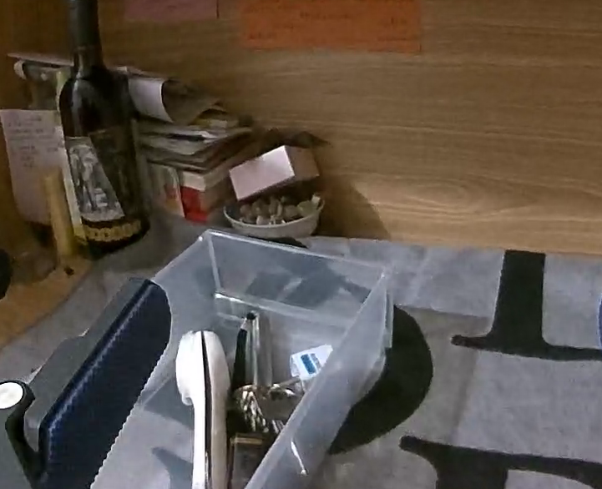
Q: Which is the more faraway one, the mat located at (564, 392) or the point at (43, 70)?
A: The point at (43, 70).
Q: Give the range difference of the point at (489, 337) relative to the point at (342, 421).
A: ~5.5 cm.
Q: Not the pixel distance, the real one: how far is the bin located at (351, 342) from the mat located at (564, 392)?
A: ~16.2 cm.
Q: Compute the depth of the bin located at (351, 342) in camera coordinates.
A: ~31.9 cm.
